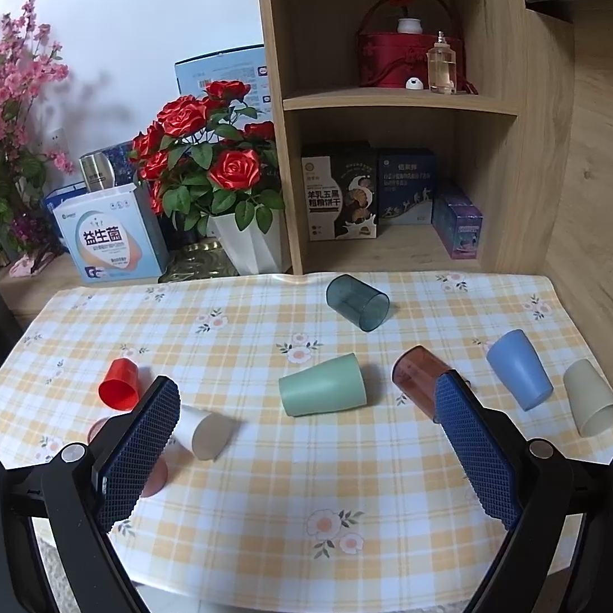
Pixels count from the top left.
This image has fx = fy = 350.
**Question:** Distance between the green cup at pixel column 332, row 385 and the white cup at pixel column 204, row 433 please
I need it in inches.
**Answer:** Roughly 6.7 in.

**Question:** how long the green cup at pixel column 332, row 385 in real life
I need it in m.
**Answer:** Probably 0.104 m.

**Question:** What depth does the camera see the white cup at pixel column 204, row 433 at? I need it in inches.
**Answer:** It's roughly 15.2 in from the lens.

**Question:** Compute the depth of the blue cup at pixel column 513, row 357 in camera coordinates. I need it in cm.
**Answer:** It's roughly 41.6 cm from the lens.

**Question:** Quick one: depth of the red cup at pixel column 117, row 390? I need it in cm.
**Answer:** Somewhere near 48.0 cm.

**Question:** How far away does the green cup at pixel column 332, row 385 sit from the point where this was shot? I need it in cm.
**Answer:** Looks like 42.1 cm.

